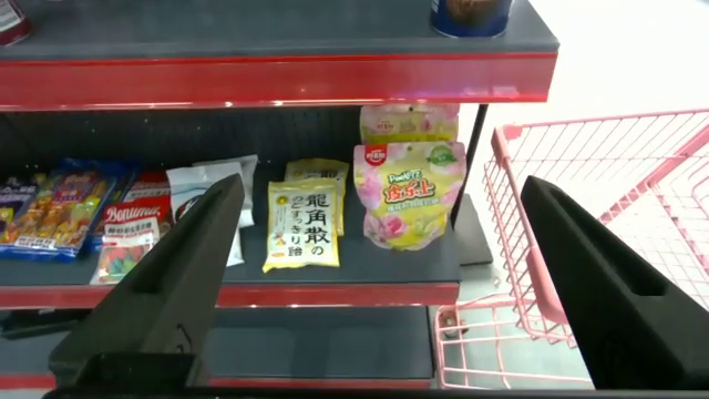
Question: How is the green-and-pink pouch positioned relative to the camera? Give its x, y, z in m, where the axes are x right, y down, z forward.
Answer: [0.087, -0.007, 0.581]

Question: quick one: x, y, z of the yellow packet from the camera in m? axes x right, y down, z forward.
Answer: [-0.087, 0.051, 0.665]

